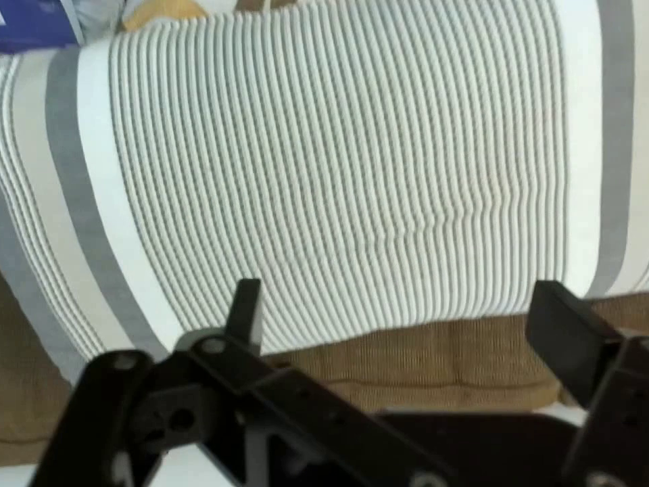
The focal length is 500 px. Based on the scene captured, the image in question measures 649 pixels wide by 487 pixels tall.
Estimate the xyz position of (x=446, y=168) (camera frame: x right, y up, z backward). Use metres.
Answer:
(0.084, 0.052, -0.347)

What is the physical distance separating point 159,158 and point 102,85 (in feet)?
0.21

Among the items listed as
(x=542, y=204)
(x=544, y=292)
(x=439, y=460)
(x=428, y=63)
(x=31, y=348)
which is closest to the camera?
(x=439, y=460)

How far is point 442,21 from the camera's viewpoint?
32.2 cm

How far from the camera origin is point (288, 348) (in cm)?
44.3

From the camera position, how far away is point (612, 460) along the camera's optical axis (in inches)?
2.95

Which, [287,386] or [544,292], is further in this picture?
[544,292]

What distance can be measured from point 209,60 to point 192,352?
0.27 m

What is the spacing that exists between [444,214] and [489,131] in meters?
0.06

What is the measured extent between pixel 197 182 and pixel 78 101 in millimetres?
100

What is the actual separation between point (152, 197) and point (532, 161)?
0.875ft

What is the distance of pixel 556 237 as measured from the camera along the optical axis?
38.4 cm

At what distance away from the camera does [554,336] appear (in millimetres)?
148

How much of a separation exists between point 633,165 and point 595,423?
342 mm

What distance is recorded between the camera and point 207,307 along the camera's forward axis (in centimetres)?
38.3

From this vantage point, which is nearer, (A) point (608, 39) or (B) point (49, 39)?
(A) point (608, 39)

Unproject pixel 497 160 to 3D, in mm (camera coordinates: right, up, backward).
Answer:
(119, 57, -348)

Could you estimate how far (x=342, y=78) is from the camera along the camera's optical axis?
0.33 metres

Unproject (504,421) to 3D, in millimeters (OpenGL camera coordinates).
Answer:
(34, -33, -95)

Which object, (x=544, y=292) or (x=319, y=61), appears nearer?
(x=544, y=292)

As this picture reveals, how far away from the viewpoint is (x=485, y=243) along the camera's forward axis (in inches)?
14.91

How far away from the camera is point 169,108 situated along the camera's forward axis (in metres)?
0.34

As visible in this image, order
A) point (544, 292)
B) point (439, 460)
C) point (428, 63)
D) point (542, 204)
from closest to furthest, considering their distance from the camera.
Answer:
point (439, 460) → point (544, 292) → point (428, 63) → point (542, 204)
